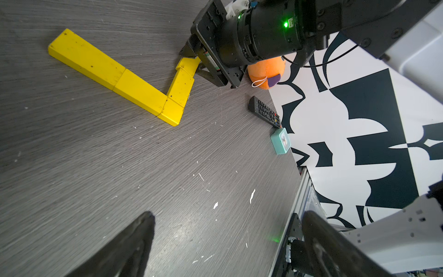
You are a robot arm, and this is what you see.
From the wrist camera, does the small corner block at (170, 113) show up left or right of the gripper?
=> Left.
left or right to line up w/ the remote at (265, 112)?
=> I'd say right.
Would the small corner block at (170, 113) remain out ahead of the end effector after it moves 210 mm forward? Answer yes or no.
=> no
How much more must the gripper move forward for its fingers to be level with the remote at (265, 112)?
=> 36.3 cm in the pointing direction.
